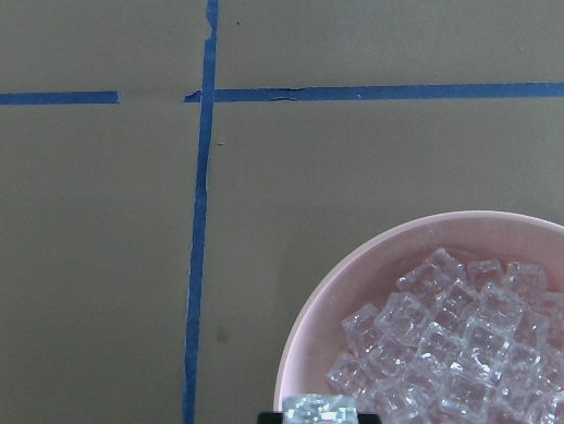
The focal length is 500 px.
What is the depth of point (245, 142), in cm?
37.6
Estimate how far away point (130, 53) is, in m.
0.40
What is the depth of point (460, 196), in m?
0.35
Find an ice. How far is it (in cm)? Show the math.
Pixel: (487, 270)
Opposite edges: (468, 278), (503, 272)
Size in the image = √((503 − 468)² + (278 − 272)²) = 36 px
Real size ≈ 2.0 cm
Distance = focal length × real size / size in the image = 500 × 2.0 / 36 = 27.8 cm
